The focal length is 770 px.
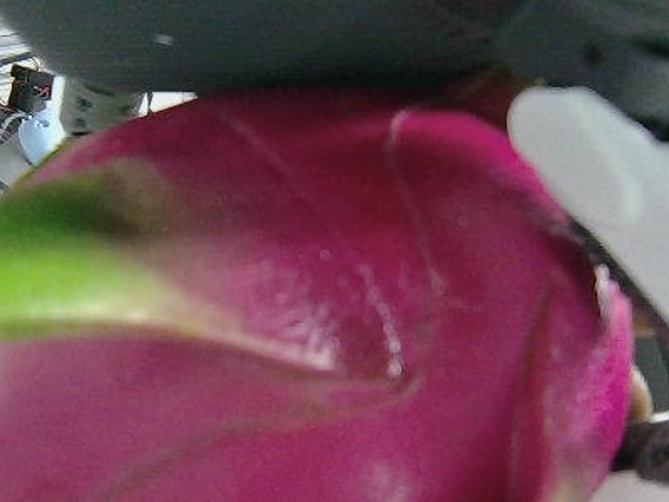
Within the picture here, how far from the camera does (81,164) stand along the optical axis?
97 mm

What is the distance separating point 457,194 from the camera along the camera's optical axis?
94 millimetres

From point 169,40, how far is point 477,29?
0.035m

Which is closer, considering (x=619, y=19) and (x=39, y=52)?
(x=619, y=19)

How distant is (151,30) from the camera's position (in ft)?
0.294

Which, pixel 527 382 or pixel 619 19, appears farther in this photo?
pixel 527 382

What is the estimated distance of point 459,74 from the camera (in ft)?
0.322

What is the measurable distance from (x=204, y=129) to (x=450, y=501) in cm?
5.4

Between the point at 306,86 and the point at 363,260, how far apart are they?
0.083 feet

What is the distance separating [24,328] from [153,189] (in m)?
0.023

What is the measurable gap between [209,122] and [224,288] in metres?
0.023

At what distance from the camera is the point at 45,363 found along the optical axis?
0.289 ft

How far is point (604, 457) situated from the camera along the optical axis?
0.102 m

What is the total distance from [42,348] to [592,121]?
0.065 meters

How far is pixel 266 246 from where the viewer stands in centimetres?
8.9

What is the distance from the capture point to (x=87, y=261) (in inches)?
3.31

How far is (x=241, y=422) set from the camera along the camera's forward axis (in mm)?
86

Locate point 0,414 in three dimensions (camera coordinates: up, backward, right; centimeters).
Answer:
(-2.0, -9.0, -4.0)

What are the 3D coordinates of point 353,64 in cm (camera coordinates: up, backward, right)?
(2.3, -9.6, 0.2)

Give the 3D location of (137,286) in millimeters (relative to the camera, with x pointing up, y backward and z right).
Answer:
(-4, -84, -22)
